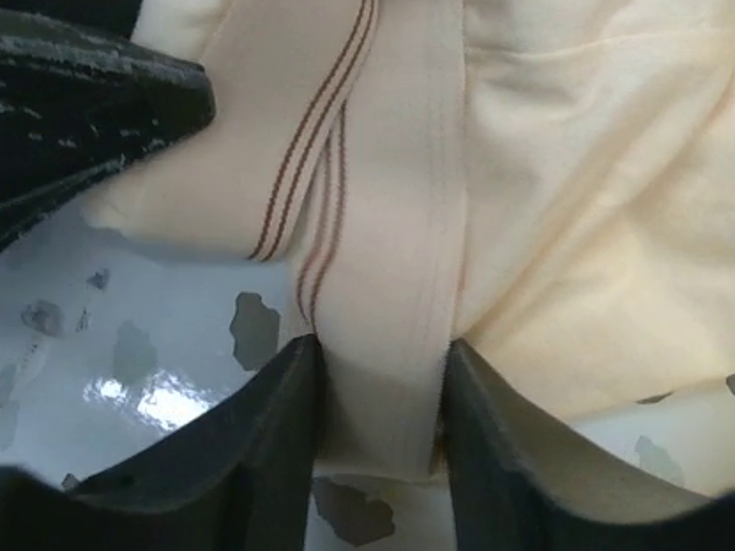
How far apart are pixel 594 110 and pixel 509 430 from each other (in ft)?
0.199

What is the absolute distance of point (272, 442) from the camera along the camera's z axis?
3.64 inches

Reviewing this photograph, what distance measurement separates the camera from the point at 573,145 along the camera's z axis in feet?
0.400

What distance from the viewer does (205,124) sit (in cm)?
12.4

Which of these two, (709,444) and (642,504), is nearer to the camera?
(642,504)

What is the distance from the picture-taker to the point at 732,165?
0.423 ft

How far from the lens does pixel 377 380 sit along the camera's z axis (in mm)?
144

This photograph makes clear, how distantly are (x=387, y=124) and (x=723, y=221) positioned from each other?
0.068 m

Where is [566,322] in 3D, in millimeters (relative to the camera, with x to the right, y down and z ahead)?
(41, 10, 142)

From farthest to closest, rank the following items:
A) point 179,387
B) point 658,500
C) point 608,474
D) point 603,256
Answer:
point 179,387, point 603,256, point 608,474, point 658,500

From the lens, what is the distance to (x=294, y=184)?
0.141 m

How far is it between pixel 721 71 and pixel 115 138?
0.106 meters

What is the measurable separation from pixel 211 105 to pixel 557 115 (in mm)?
61

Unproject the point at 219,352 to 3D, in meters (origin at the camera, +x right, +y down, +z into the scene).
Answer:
(-0.033, 0.017, 0.159)

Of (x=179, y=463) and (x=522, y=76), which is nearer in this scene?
(x=179, y=463)

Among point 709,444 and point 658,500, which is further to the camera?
point 709,444

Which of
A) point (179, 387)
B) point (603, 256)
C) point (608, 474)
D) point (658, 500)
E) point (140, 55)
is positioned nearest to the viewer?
point (658, 500)

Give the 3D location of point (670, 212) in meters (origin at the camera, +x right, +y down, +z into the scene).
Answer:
(0.060, -0.012, 0.135)

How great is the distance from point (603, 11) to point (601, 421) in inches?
3.29

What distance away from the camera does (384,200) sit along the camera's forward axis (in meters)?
0.141

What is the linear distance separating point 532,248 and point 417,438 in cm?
4.7

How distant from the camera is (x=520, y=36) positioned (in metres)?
0.121

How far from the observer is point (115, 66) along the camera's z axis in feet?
0.340
